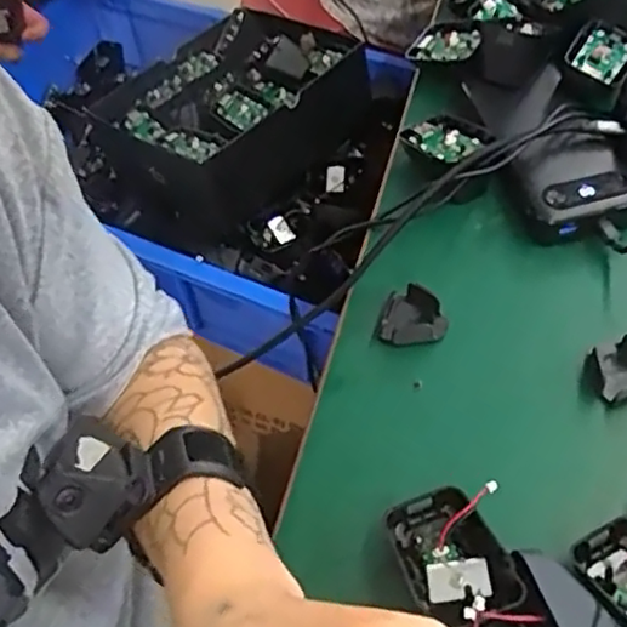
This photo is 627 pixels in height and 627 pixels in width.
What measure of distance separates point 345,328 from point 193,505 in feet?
0.569

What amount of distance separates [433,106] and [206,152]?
0.789 ft

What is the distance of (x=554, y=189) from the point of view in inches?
18.44

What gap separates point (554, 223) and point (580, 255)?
26 millimetres

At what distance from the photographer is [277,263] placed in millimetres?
760

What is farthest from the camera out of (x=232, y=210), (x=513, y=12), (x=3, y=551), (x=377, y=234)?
(x=232, y=210)

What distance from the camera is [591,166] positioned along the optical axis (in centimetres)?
47.8

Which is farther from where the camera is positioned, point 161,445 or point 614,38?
point 614,38

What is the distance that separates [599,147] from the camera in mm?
486

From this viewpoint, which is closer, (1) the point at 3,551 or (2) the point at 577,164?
(1) the point at 3,551

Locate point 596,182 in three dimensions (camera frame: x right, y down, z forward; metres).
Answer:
(0.180, -0.084, 0.471)

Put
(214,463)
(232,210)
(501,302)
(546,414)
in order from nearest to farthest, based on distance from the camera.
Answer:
1. (214,463)
2. (546,414)
3. (501,302)
4. (232,210)

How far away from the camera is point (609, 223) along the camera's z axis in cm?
45.8

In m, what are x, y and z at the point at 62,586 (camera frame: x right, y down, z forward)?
(-0.126, 0.137, 0.378)

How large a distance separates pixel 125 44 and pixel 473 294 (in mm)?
813

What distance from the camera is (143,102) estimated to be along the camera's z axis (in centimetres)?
78.7

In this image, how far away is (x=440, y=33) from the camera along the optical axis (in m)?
0.585

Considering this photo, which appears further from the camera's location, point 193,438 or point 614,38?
point 614,38

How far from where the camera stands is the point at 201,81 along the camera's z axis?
827 mm

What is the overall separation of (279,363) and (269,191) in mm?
187

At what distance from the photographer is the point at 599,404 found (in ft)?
1.329

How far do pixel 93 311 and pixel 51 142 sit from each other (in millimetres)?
80

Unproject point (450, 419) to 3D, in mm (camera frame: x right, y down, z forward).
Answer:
(76, 58, 412)
